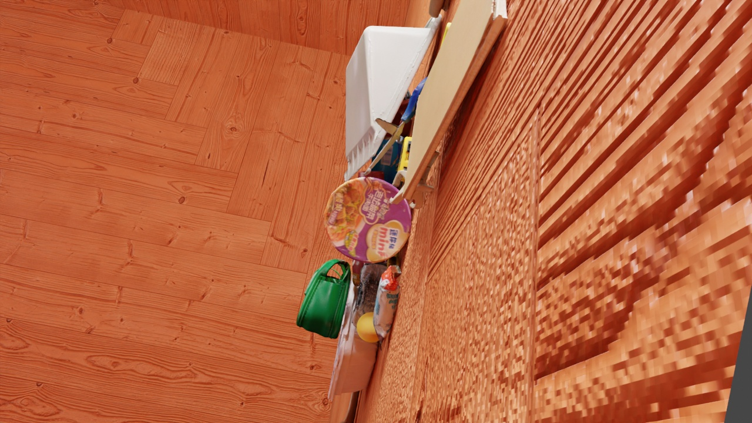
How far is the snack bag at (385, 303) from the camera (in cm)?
66.9
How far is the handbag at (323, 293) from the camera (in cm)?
83.6
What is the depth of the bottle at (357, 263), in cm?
82.3
